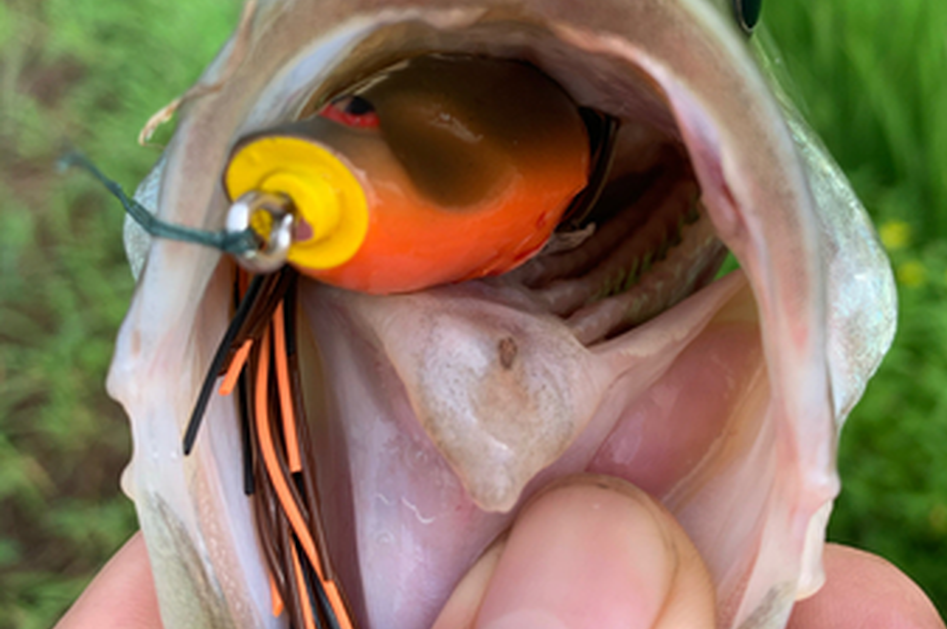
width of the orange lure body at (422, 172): 2 cm.
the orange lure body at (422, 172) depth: 13 cm.
